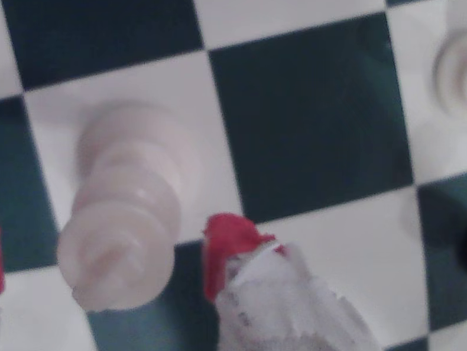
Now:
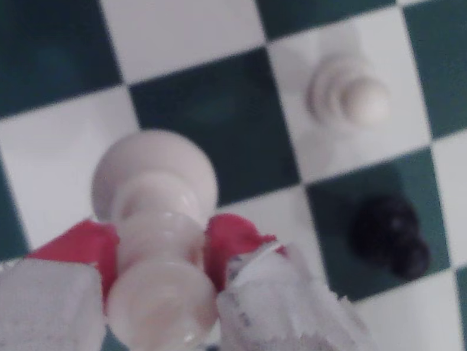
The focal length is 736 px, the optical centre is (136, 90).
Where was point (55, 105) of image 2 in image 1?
[110, 73]
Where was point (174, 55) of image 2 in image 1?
[271, 16]
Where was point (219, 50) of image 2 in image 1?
[327, 12]
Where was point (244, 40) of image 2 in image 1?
[359, 3]
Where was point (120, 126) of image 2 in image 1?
[195, 102]
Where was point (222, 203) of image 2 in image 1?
[322, 205]
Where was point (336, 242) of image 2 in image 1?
[443, 258]
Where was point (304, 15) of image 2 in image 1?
out of view
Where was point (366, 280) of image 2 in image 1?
out of view
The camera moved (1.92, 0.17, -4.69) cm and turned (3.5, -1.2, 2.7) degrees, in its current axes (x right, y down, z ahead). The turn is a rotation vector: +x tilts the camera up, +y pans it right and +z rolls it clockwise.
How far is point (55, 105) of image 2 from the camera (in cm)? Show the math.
Match in image 1: (110, 73)
Lens distortion: small
Corrected for the turn = (110, 73) rotated by (-3.5, 1.2, -2.7) degrees = (126, 119)
Parallax in x = 126 - 55 = 71 px
Pixels from centre = 126 - 136 = -10 px
Depth = (focal length · move right - pixels from centre · move ahead) / parallax = (736 · 1.92 - (-10) · (-4.69)) / 71 = (1413.12 - 46.9) / 71 = 1366.22 / 71 = 19.2 cm
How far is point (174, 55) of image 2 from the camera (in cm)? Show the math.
Match in image 1: (271, 16)
Lens distortion: small
Corrected for the turn = (271, 16) rotated by (-3.5, 1.2, -2.7) degrees = (284, 54)
Parallax in x = 284 - 174 = 110 px
Pixels from centre = 284 - 136 = 148 px
Depth = (focal length · move right - pixels from centre · move ahead) / parallax = (736 · 1.92 - 148 · (-4.69)) / 110 = (1413.12 - (-694.12)) / 110 = 2107.24 / 110 = 19.2 cm
